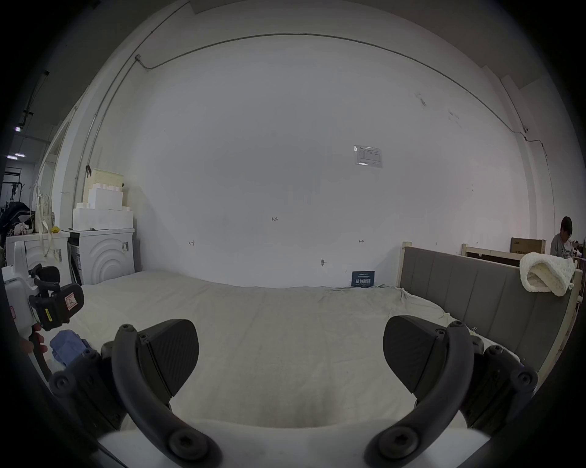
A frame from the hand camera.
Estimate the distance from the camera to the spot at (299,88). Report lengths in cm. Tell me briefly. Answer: 109.4 cm from the camera.
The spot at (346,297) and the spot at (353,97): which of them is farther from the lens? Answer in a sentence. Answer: The spot at (353,97) is further away.
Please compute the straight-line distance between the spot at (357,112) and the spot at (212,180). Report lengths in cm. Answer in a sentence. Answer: It comes to 124.7 cm.
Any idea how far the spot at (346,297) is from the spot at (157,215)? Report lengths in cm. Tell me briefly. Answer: Somewhere around 155.7 cm.
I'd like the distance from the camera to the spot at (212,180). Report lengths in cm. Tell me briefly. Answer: About 114.2 cm.
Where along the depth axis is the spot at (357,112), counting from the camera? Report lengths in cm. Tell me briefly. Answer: About 110.0 cm.
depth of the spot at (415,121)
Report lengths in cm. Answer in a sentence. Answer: It's 108.0 cm away.
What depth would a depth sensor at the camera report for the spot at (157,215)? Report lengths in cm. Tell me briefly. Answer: 116.6 cm or so.
